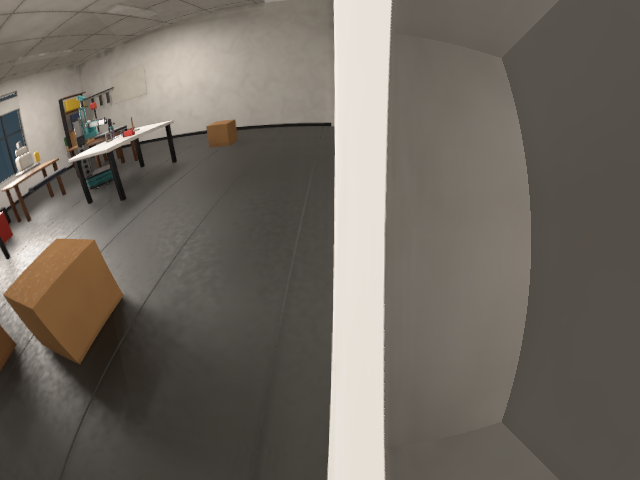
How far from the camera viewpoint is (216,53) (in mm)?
5129

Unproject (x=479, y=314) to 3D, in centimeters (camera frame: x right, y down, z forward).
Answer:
(13.3, 6.2, 19.1)

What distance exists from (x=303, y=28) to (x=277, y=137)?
2798 millimetres

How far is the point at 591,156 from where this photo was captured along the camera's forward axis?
0.076 meters

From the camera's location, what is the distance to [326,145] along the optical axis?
177.48 inches

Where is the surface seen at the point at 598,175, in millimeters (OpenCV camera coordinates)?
(128, -30, 73)

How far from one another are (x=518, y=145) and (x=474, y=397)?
200mm

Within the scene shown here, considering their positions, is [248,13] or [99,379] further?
[248,13]

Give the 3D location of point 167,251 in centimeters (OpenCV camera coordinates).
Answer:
(-125.5, 9.5, 197.0)

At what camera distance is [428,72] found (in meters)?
0.284

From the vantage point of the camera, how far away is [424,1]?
0.794 ft

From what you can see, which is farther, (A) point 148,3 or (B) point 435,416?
(A) point 148,3

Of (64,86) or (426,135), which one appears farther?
(64,86)

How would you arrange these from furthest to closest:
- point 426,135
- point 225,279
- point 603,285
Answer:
point 225,279
point 426,135
point 603,285

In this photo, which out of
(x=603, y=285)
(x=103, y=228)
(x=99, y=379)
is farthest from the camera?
(x=103, y=228)

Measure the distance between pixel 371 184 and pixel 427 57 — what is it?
37.1 cm

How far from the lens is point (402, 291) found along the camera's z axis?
0.455m

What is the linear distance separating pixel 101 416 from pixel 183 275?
111.7cm

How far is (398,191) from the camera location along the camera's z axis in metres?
0.496

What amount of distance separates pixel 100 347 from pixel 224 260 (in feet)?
3.547

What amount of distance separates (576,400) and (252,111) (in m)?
7.008

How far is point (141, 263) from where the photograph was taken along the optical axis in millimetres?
1835

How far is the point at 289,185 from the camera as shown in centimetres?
299.4
